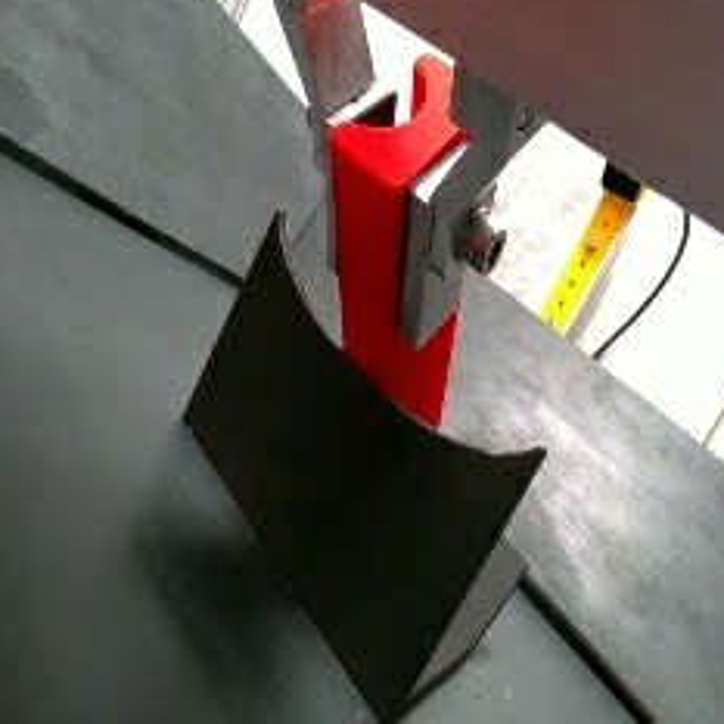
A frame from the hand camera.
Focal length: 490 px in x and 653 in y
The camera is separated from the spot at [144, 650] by 4 inches.
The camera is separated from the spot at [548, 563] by 13 inches.
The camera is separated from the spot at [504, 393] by 17 inches.
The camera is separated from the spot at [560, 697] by 9 inches.
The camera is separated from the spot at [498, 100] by 3 inches.
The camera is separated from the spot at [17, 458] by 5 inches.
